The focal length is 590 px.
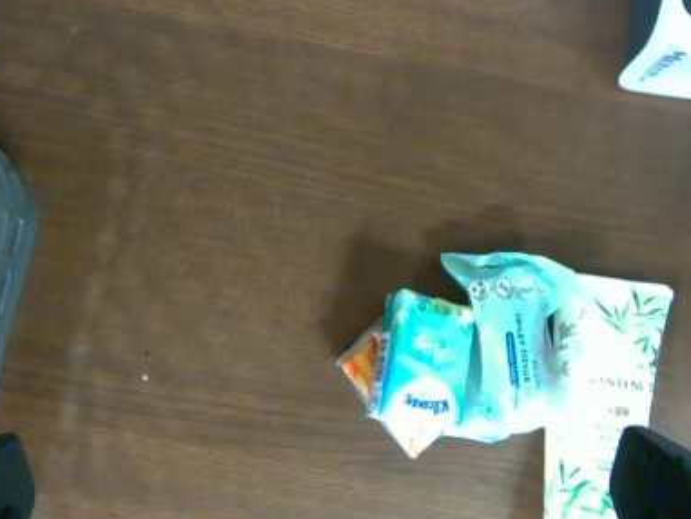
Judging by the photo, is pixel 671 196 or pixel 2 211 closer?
pixel 2 211

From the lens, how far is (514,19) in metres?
0.41

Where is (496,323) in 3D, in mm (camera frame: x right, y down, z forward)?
(88, 38, 350)

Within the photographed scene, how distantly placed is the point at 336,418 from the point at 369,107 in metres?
0.21

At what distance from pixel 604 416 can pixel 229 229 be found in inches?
10.35

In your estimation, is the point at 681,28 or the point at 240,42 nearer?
the point at 681,28

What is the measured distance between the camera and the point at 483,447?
0.39 m

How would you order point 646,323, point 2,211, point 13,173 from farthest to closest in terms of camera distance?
point 646,323 > point 13,173 > point 2,211

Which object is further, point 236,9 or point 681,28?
point 236,9

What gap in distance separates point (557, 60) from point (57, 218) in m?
0.36

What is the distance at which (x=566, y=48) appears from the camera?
413 mm

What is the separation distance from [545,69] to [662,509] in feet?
1.25

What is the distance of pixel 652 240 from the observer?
0.41 metres

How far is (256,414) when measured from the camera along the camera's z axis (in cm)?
38.2

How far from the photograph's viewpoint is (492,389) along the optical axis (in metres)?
0.34

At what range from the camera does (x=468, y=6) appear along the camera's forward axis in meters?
0.41

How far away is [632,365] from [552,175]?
13.3 cm

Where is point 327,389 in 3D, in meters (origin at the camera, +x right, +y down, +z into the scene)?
(-0.012, 0.085, 0.386)

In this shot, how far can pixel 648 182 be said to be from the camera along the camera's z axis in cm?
40.9

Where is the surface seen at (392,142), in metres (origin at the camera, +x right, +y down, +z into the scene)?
(0.032, -0.079, 0.401)

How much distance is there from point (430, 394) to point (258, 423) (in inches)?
4.62

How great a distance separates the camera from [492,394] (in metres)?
0.34

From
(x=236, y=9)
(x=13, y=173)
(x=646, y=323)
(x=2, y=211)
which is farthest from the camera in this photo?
(x=236, y=9)
